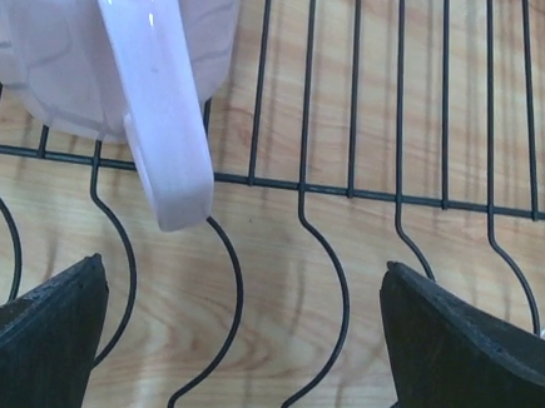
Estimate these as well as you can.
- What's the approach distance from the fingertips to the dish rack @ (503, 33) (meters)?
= 0.131
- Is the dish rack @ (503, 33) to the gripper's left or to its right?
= right
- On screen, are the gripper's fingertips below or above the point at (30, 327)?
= above
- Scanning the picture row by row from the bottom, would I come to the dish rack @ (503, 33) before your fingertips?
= no
